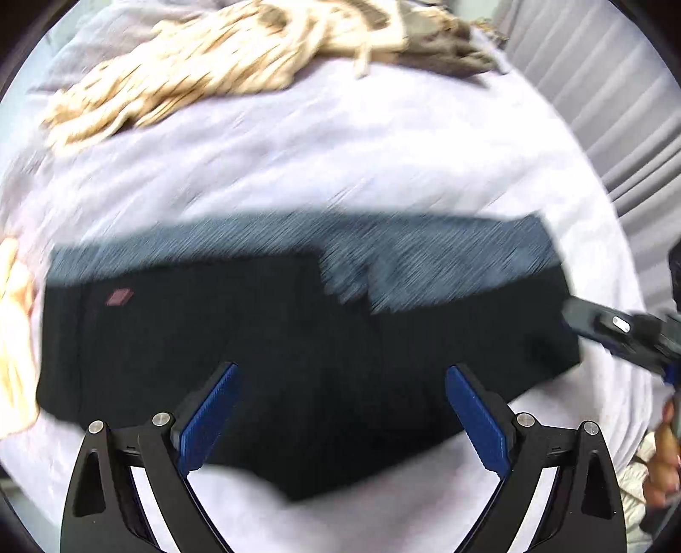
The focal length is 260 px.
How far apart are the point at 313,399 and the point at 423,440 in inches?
3.30

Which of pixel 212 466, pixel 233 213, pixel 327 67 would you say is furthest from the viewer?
pixel 327 67

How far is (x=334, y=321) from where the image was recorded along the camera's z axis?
180 mm

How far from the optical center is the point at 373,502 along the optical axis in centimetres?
14.2

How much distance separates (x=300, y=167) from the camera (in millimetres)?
215

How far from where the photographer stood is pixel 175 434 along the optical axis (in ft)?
0.201

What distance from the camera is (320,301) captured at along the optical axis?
7.22 inches

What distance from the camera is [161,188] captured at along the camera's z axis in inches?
8.18

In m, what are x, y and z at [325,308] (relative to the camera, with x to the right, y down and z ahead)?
(-0.011, 0.012, 0.182)

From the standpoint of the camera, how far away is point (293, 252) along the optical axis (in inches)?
7.56

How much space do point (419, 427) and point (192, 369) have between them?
165mm

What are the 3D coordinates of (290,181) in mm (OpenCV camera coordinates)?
(-45, -95, 211)

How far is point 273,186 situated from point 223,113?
158mm

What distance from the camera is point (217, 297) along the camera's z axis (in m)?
0.177

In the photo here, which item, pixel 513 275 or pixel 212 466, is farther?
pixel 513 275

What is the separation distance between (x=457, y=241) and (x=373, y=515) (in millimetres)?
231

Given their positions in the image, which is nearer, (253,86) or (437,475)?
(437,475)
